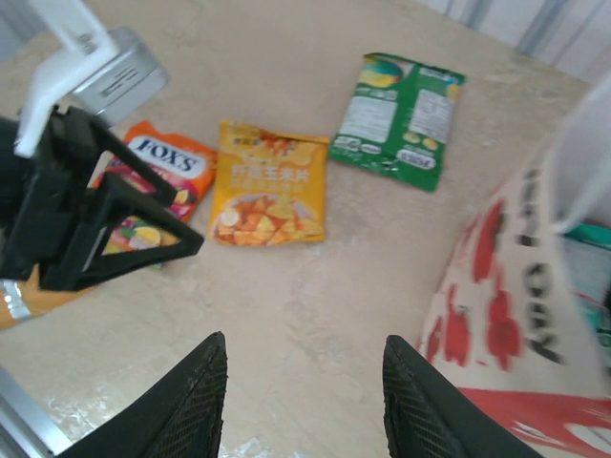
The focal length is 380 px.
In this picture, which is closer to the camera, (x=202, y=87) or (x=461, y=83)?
(x=461, y=83)

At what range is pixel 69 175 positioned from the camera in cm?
16.8

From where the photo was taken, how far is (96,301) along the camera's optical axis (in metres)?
0.41

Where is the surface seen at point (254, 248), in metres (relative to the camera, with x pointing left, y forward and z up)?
(0.056, 0.430, -0.025)

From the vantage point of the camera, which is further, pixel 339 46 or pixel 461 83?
pixel 339 46

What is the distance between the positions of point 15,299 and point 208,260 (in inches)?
8.14

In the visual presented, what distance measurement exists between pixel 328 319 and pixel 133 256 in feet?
0.77

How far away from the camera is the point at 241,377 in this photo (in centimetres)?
38.2

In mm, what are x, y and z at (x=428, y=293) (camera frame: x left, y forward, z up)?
(-135, 405, -72)

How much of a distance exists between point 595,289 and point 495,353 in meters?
0.19

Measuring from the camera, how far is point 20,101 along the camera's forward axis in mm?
516

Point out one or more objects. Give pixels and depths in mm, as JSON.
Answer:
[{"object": "red white-printed paper gift bag", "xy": [506, 315], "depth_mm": 192}]

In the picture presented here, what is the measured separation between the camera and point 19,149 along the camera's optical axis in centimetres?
17.3

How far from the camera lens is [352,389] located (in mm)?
374

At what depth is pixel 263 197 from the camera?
0.43 metres

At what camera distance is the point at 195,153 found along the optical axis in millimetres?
456

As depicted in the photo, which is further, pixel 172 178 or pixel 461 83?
pixel 461 83

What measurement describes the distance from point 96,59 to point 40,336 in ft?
1.19
